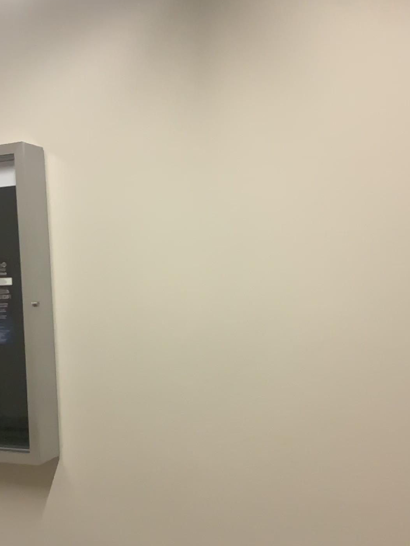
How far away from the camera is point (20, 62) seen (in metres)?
3.00

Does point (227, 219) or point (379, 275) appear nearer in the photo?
point (379, 275)

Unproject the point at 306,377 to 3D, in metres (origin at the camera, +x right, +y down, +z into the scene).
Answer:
(0.41, 0.42, 2.52)

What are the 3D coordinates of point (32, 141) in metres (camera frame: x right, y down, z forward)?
(-0.83, -0.63, 2.97)

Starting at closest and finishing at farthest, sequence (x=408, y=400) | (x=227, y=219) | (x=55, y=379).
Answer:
1. (x=408, y=400)
2. (x=227, y=219)
3. (x=55, y=379)

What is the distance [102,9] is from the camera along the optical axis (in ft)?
9.28

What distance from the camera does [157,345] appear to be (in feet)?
9.04

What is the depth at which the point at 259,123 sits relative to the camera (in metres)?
2.57

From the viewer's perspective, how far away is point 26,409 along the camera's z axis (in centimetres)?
292

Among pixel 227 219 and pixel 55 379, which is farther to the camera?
pixel 55 379

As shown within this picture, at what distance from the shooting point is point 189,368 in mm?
2697

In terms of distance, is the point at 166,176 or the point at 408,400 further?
the point at 166,176

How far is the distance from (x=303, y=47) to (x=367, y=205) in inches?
26.7

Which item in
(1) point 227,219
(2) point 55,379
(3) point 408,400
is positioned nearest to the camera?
(3) point 408,400

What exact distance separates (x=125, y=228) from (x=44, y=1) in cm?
117

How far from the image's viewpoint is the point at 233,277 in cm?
262

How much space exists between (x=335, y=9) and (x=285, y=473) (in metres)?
1.85

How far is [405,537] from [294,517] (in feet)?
1.40

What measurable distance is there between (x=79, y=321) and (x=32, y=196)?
0.62 metres

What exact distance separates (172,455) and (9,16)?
7.33 feet

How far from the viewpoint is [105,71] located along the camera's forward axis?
9.28 feet

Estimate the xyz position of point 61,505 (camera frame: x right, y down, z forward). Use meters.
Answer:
(-0.69, 1.12, 2.95)

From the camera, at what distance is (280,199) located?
2.55m
